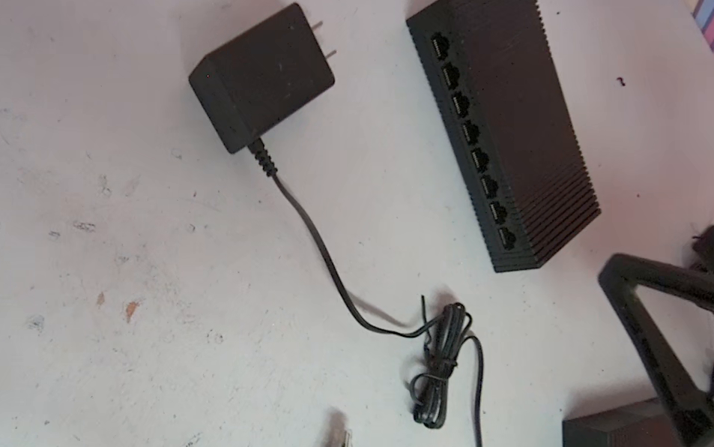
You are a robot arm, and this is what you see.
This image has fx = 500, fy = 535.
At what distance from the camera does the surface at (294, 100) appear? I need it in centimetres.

Roughly 21.4 centimetres from the viewpoint.

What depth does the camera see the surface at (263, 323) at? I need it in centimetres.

The camera is 22.1 centimetres from the surface at (263, 323).

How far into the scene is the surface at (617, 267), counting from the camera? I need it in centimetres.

Close to 25.5 centimetres.

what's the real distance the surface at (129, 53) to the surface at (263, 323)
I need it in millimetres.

The distance is about 119 millimetres.

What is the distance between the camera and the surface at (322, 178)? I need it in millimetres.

The camera is 250 millimetres from the surface at (322, 178).

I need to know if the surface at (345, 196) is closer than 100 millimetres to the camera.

no

